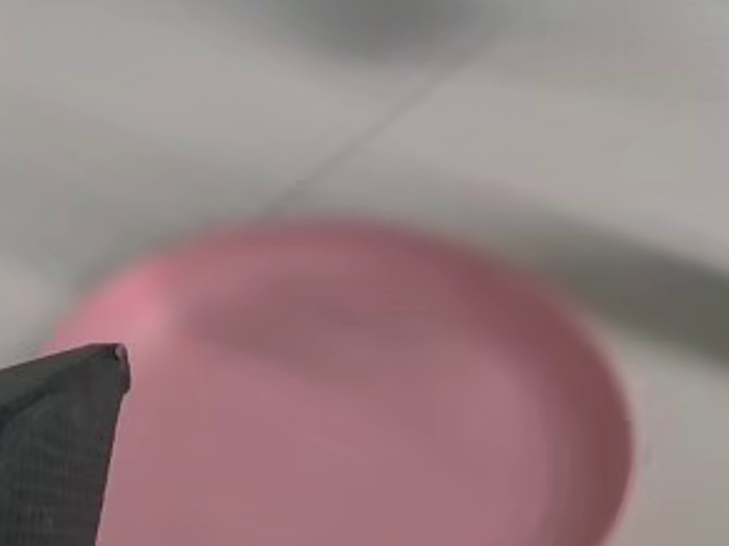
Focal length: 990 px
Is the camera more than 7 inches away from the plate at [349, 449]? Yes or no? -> yes
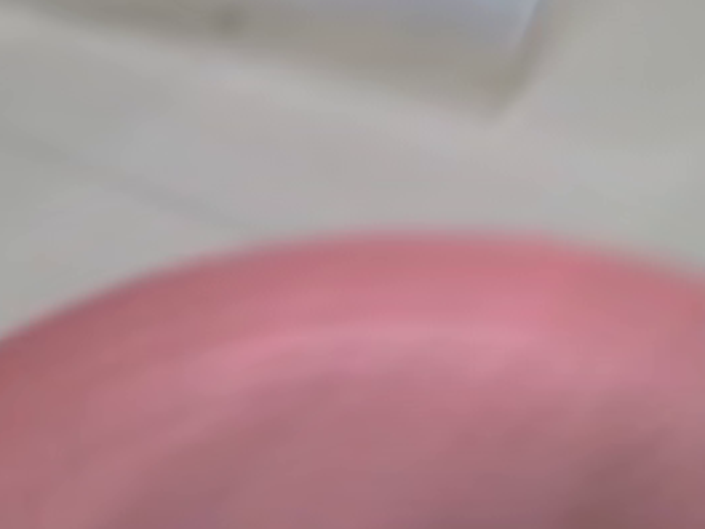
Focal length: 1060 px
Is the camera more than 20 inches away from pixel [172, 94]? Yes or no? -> no
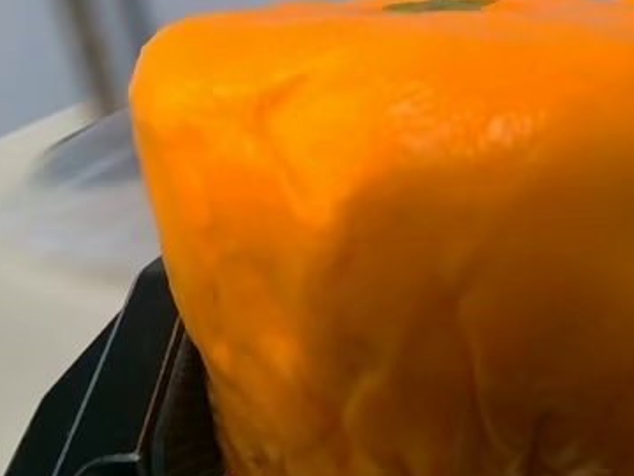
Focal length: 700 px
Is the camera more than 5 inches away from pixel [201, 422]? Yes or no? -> no
